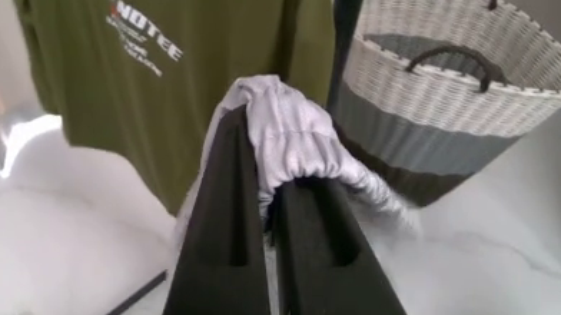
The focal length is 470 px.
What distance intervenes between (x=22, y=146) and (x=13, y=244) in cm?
31.5

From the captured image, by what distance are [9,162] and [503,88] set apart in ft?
3.983

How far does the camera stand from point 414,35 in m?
1.203

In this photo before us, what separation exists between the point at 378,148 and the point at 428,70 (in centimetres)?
25.6

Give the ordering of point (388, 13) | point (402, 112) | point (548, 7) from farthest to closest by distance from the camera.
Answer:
point (548, 7) > point (388, 13) > point (402, 112)

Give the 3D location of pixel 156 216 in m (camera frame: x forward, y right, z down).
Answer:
(1.170, -0.318, 0.152)

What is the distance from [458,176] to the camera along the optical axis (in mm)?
1156

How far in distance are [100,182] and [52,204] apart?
13.6 cm

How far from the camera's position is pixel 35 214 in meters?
1.138

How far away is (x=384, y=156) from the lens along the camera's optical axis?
43.89 inches

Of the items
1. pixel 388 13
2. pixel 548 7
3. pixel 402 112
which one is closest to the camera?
pixel 402 112

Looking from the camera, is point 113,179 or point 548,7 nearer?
point 113,179

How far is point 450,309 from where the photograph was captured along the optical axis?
111.8 cm

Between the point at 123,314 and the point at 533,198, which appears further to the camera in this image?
the point at 533,198

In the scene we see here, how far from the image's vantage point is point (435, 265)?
118.1 cm

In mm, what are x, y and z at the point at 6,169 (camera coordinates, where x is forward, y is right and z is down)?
(1209, -762, 36)

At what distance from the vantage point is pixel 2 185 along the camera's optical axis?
1180 mm

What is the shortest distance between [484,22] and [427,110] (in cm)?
31.5

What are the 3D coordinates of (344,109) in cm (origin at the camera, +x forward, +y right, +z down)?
(111.9, 14.4, -11.3)

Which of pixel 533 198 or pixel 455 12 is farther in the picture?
pixel 533 198

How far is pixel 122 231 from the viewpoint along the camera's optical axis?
1138 mm

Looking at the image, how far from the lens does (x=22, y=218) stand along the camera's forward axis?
1.129 meters

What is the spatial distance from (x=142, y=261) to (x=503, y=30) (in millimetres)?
984
